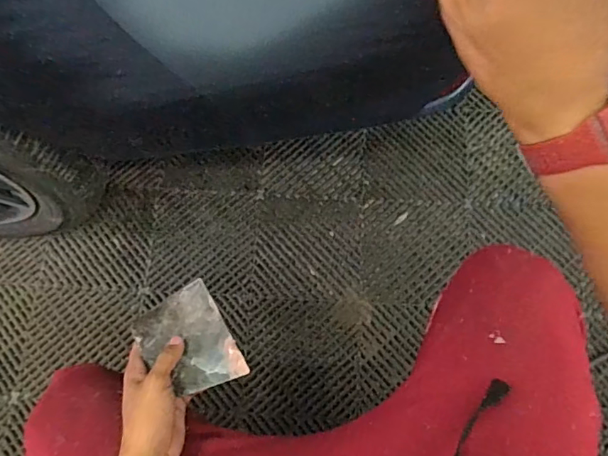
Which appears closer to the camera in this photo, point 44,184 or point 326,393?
point 44,184

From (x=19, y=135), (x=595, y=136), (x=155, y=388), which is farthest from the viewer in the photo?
(x=19, y=135)

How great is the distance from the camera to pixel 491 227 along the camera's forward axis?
93.5cm

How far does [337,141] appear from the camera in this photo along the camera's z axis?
1000 mm

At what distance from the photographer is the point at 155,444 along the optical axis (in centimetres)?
48.7

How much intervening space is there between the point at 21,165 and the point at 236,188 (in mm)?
428

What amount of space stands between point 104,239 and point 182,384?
19.97 inches

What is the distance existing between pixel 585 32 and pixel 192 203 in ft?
2.647

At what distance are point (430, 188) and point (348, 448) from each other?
1.903 feet

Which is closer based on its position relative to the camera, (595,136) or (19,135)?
(595,136)

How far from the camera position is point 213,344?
56.8 centimetres

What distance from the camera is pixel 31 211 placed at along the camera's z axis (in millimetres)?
786

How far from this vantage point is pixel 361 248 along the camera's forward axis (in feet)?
3.060

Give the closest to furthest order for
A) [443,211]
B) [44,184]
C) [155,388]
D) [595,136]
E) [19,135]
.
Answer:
[595,136] < [155,388] < [19,135] < [44,184] < [443,211]

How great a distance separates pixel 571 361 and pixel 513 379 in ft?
0.237

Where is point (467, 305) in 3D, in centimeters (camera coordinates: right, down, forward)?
(19.4, 9.2, 58.4)

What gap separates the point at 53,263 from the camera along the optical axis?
934mm

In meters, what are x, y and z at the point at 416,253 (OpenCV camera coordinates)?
(0.211, 0.047, 0.923)

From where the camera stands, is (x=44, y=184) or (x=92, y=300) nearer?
(x=44, y=184)

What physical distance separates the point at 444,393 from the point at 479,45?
0.382 metres

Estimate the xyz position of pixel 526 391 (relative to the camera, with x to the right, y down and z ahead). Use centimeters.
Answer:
(22.7, 16.7, 50.1)

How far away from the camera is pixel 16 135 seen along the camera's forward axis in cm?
58.4

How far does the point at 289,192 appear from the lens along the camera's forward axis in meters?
0.972
